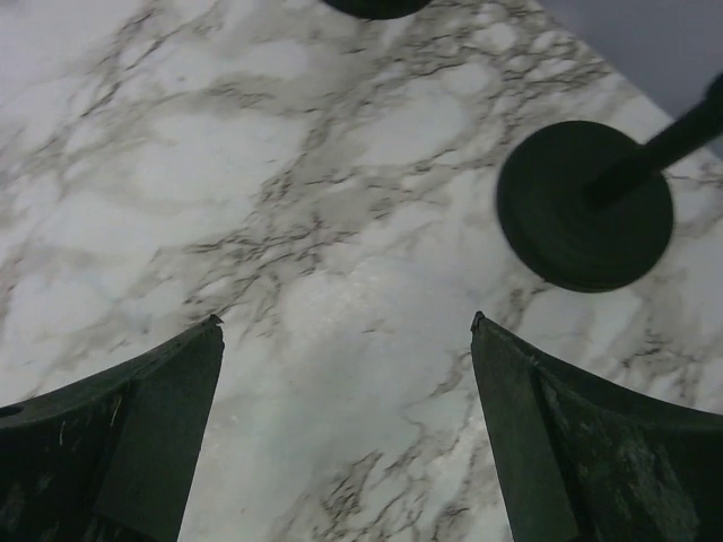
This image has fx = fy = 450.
camera range to point [37, 254] ... 243 mm.
camera depth of point [107, 501] ... 82 mm.
camera-to-point [34, 229] distance ... 246 mm.
point [562, 182] depth from viewpoint ... 267 mm.
